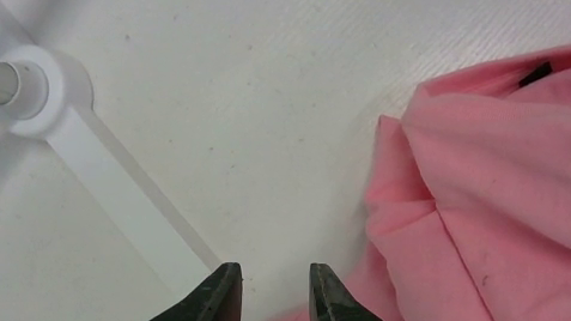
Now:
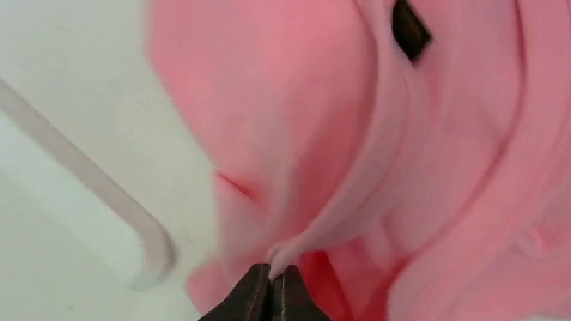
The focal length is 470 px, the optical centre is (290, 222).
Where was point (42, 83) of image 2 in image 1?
[150, 143]
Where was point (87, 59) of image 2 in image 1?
[194, 127]
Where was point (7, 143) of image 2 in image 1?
[113, 186]
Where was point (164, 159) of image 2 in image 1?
[243, 214]
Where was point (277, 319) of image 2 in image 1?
on the gripper
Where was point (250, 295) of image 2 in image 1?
on the gripper
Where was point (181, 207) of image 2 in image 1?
[250, 258]
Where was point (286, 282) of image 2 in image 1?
on the gripper
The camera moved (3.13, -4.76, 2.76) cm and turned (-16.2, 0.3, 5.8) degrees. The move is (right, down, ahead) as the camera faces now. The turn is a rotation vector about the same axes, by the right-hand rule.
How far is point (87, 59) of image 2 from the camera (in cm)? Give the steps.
Same point in image 1: (194, 127)
Lens distortion: small
With the camera's turn undone = (194, 127) rotated by (16.2, -0.3, -5.8) degrees = (164, -12)
Parallax in x = 164 − 87 = 77 px
Pixels from centre = 164 − 290 = -126 px
Depth = (focal length × move right − pixels from centre × move ahead) ÷ parallax = (470 × 3.13 − (-126) × 2.76) ÷ 77 = (1471.1 − (-347.76)) ÷ 77 = 1818.86 ÷ 77 = 23.6 cm
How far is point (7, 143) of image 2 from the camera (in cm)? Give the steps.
Same point in image 1: (113, 186)
Lens distortion: small
With the camera's turn undone = (113, 186) rotated by (16.2, -0.3, -5.8) degrees = (90, 66)
Parallax in x = 90 − 7 = 83 px
Pixels from centre = 90 − 290 = -200 px
Depth = (focal length × move right − pixels from centre × move ahead) ÷ parallax = (470 × 3.13 − (-200) × 2.76) ÷ 83 = (1471.1 − (-552)) ÷ 83 = 2023.1 ÷ 83 = 24.4 cm
